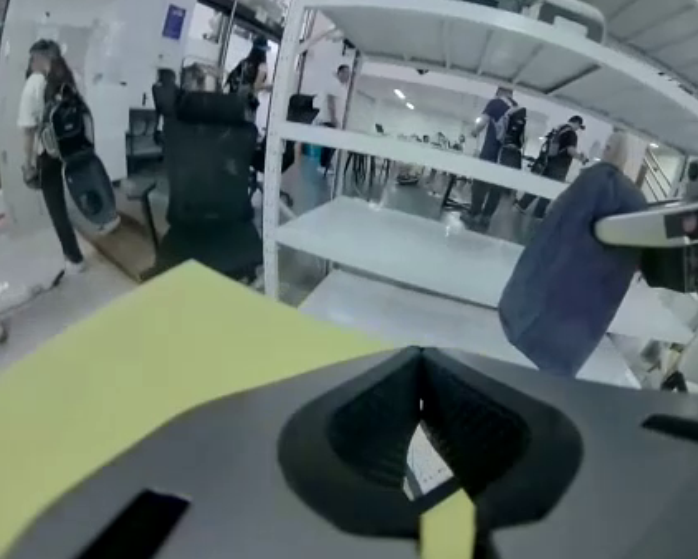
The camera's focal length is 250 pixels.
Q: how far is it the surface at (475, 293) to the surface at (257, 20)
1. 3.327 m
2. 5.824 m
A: 2. 5.824 m
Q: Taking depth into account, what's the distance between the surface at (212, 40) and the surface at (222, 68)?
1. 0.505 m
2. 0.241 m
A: 1. 0.505 m
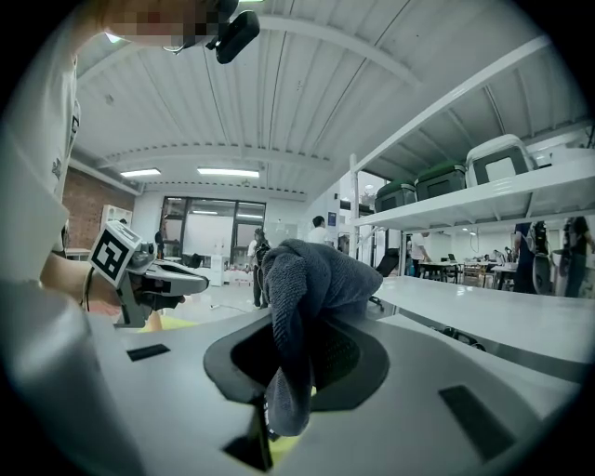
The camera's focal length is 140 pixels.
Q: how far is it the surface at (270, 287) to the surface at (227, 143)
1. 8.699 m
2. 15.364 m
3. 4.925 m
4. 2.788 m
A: 4. 2.788 m
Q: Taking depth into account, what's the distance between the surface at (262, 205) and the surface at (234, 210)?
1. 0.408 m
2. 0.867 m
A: 2. 0.867 m
